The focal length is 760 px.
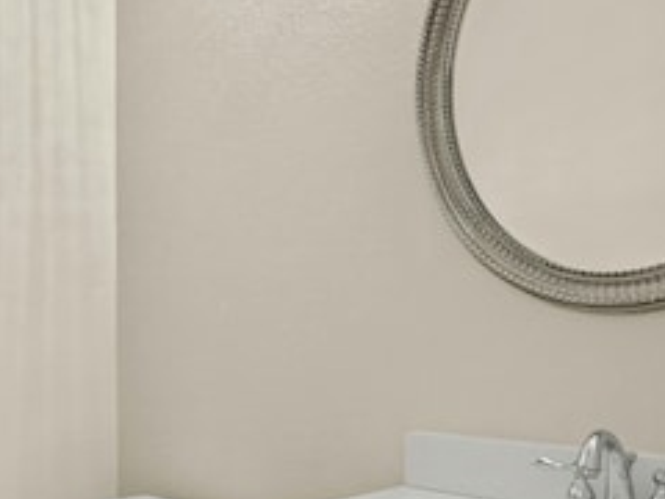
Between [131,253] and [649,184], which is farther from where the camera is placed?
[131,253]

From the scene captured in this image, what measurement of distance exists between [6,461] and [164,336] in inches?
19.5

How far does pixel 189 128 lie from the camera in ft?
6.09

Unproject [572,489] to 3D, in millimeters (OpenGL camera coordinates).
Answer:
(328, -350, -1166)

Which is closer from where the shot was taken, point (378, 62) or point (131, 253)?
point (378, 62)

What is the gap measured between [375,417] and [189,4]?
108 cm

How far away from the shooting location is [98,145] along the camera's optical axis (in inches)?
78.5

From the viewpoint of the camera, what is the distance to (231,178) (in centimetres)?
176

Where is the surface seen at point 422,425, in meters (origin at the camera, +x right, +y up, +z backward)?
(0.15, -0.32, -1.41)

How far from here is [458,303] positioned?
1408 millimetres

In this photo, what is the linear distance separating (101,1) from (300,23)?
2.26 ft

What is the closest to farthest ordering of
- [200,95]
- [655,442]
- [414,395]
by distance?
[655,442]
[414,395]
[200,95]

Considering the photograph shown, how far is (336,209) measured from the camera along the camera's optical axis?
1579mm

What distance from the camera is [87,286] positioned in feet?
6.29

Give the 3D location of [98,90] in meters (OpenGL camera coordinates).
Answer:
(-0.63, 0.42, -2.01)

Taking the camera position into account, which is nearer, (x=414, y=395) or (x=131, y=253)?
(x=414, y=395)

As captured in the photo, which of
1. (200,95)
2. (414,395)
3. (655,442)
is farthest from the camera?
(200,95)

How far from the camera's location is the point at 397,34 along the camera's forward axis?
60.3 inches

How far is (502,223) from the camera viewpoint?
4.48ft

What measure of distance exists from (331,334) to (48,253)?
0.77 m

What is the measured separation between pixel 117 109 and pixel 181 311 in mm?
612

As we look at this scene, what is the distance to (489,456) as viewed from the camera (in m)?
1.32

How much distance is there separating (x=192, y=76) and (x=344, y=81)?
17.9 inches
